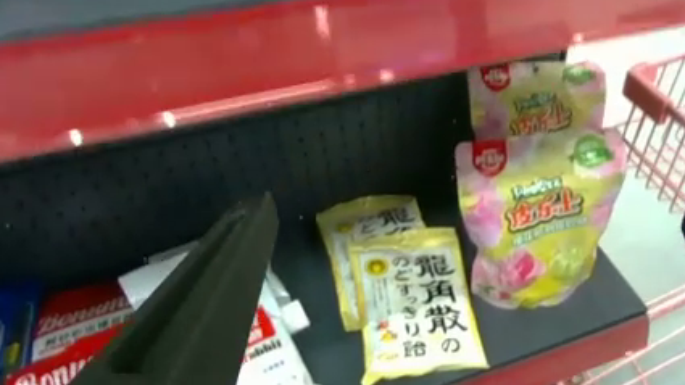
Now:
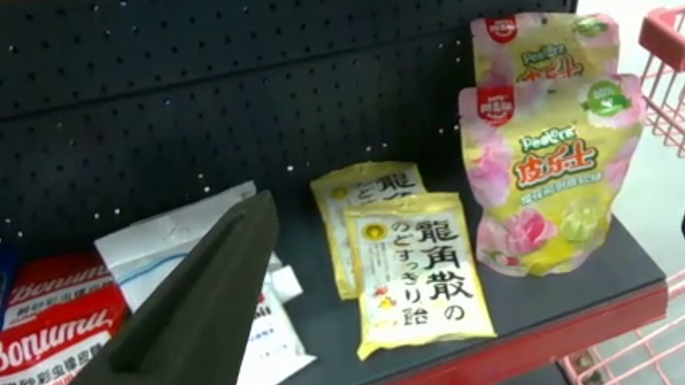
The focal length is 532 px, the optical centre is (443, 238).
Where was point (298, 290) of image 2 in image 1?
[306, 323]
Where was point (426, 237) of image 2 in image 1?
[424, 272]
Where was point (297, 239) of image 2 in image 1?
[304, 271]
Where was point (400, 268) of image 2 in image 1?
[400, 302]
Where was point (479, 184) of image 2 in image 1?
[474, 228]
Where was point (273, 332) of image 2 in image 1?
[283, 364]
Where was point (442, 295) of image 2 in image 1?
[439, 328]
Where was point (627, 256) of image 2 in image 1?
[612, 290]
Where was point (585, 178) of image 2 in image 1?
[572, 222]
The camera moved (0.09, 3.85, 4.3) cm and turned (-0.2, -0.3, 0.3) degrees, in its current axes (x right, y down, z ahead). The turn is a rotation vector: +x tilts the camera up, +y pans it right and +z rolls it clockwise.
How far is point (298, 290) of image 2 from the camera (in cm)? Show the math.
Same point in image 1: (306, 323)
Lens distortion: small
With the camera's turn undone = (306, 323) rotated by (0.2, 0.3, -0.3) degrees = (309, 322)
Parallax in y = 322 - 290 = 32 px
Pixels from centre = 322 - 238 = 84 px
Depth = (focal length · move down - pixels from centre · move ahead) / parallax = (532 · 3.85 - 84 · 4.3) / 32 = (2048.2 - 361.2) / 32 = 1687 / 32 = 52.7 cm
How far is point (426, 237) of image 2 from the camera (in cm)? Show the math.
Same point in image 1: (424, 272)
Lens distortion: small
With the camera's turn undone = (424, 272) rotated by (0.2, 0.3, -0.3) degrees = (427, 270)
Parallax in y = 270 - 237 = 33 px
Pixels from centre = 270 - 238 = 32 px
Depth = (focal length · move down - pixels from centre · move ahead) / parallax = (532 · 3.85 - 32 · 4.3) / 33 = (2048.2 - 137.6) / 33 = 1910.6 / 33 = 57.9 cm
